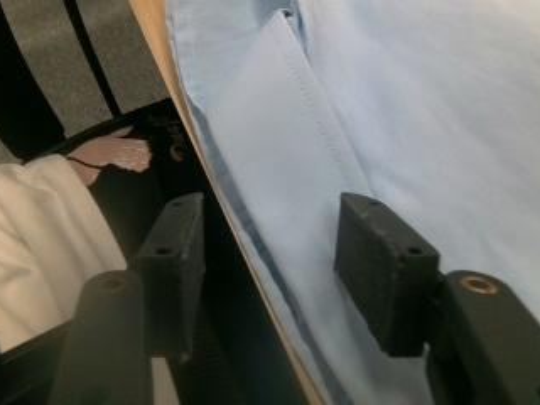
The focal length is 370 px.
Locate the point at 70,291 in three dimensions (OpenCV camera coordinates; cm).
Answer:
(-11.8, 5.2, 20.6)

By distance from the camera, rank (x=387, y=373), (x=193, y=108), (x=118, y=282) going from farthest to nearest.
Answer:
(x=193, y=108), (x=387, y=373), (x=118, y=282)

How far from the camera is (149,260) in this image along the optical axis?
0.074 metres

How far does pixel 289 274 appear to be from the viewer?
0.413ft

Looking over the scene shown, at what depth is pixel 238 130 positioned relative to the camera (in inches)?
6.12

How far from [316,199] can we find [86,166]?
198mm

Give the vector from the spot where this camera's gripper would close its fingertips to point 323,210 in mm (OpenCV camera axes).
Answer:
(20, -4, 21)

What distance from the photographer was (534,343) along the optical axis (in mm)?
59

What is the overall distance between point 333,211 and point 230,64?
0.089 m

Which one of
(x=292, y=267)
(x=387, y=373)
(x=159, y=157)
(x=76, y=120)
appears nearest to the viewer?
(x=387, y=373)

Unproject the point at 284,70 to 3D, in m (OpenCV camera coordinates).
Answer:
(0.006, -0.057, 0.159)

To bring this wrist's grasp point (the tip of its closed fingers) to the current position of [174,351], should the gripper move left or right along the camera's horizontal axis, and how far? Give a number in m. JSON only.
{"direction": "left", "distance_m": 0.020}

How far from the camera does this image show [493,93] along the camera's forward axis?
161 millimetres

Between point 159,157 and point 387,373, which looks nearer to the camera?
point 387,373

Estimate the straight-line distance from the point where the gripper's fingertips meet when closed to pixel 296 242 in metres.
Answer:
0.022

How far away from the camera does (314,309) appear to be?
116mm

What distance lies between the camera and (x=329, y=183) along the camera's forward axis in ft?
0.448

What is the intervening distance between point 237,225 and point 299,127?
46 mm

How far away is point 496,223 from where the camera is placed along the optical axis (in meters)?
0.144

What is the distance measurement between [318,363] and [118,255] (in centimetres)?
15.0

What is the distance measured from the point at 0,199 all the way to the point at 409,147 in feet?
0.848

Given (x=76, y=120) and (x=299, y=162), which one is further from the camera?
(x=76, y=120)

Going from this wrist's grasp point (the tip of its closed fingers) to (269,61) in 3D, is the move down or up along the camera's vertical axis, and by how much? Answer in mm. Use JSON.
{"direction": "up", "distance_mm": 69}

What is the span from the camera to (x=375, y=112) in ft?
0.554

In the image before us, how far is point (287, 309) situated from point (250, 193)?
0.151ft

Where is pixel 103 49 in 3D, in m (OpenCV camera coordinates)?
(-0.565, -0.521, 1.199)
